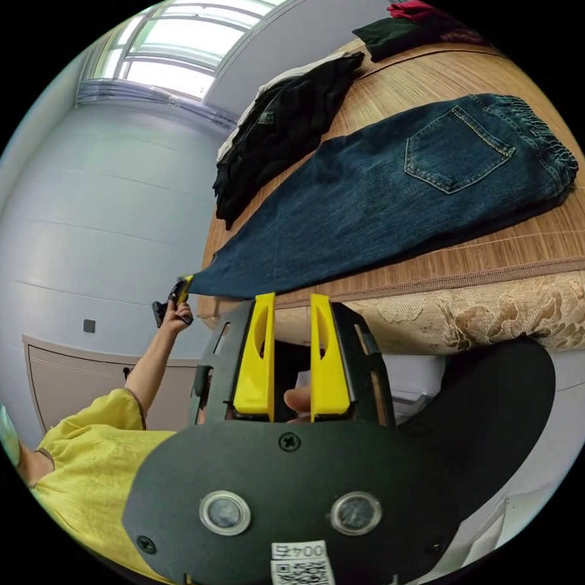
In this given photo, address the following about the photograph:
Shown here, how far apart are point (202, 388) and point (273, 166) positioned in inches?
23.93

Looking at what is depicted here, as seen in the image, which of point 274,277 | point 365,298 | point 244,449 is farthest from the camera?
point 274,277

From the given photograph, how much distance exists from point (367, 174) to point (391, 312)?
0.23m

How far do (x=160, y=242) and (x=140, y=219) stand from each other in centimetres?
28.4

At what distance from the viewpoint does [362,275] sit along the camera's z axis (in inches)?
9.92

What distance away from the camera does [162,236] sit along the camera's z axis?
1.24 m

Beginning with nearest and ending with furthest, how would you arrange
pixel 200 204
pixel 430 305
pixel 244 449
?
1. pixel 244 449
2. pixel 430 305
3. pixel 200 204

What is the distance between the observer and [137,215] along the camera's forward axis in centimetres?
109.0

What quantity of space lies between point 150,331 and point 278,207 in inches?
52.77

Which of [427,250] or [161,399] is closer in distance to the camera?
[427,250]

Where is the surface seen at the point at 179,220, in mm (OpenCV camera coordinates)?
(-979, -641, 1341)

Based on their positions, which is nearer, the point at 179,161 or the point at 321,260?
the point at 321,260

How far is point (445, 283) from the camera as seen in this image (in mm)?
161

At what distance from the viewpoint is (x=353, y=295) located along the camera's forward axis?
0.26 meters

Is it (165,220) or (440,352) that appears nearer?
(440,352)

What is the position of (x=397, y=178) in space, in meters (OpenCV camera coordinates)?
(0.156, -0.173, 0.216)

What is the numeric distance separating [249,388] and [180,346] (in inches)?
61.52

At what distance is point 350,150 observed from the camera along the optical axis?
0.29 m

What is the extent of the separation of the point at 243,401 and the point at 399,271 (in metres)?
0.23

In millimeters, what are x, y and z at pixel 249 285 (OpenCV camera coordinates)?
(-111, -19, 464)

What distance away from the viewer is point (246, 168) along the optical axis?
544 mm

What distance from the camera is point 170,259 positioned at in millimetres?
1277

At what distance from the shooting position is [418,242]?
0.19 metres
